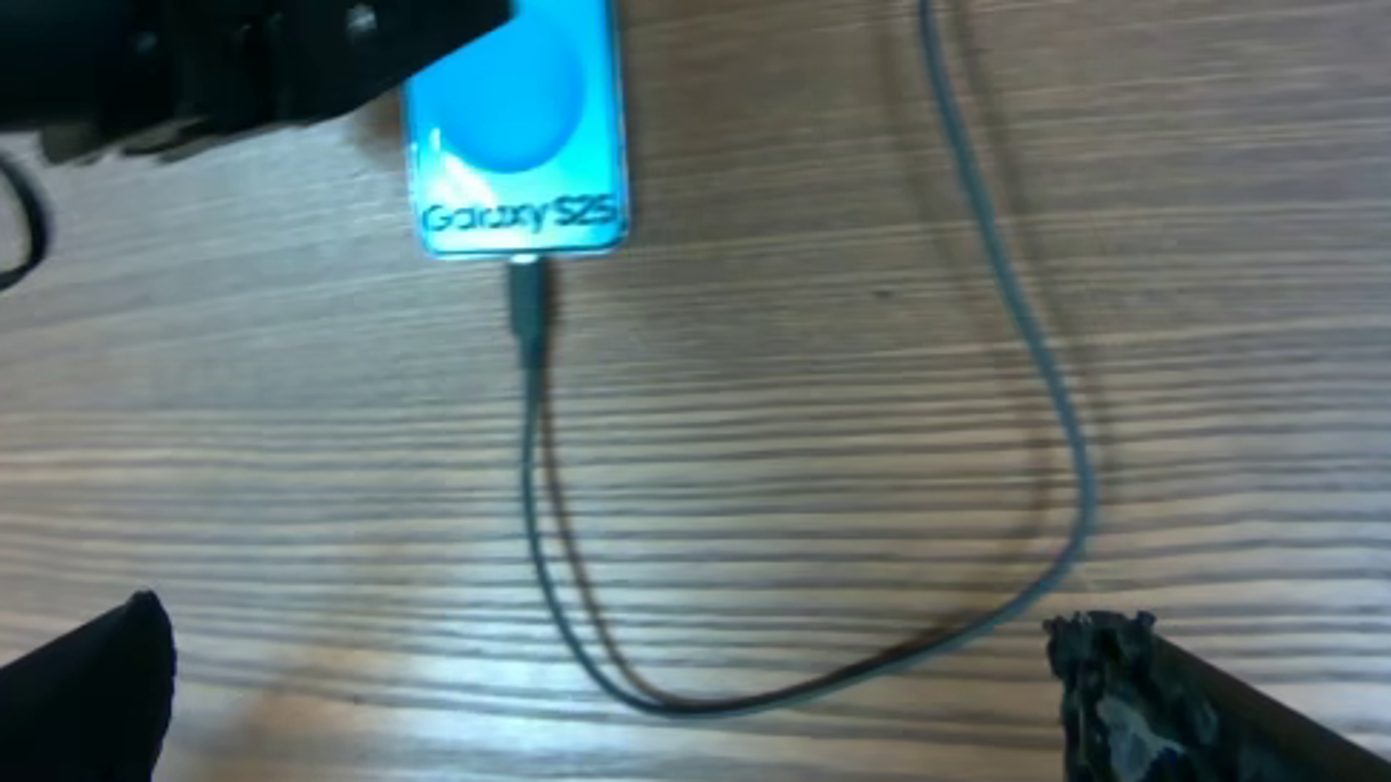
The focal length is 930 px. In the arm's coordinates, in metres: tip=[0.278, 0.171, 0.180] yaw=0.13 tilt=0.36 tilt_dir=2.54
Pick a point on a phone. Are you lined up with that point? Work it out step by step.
Phone: pixel (518, 132)
Spot straight below the gripper: (799, 317)
Gap right in the image ≈ -0.081 m
Gap up in the image ≈ 0.053 m
Image right, in the arm's axes = (cos(yaw), sin(yaw)) = (cos(0.13), sin(0.13)) = (0.992, 0.130)
Image up, in the arm's axes = (-sin(yaw), cos(yaw)) = (-0.130, 0.992)
Move = gap right × image right + gap up × image up = -0.081 × (0.992, 0.130) + 0.053 × (-0.130, 0.992) = (-0.087, 0.042) m
Goal = tip + move = (0.278, 0.171) + (-0.087, 0.042) = (0.191, 0.213) m
Length of the move = √((-0.087)² + 0.042²) = 0.097 m
Lined up (within 0.02 m)? 0.097 ≥ 0.02, so no
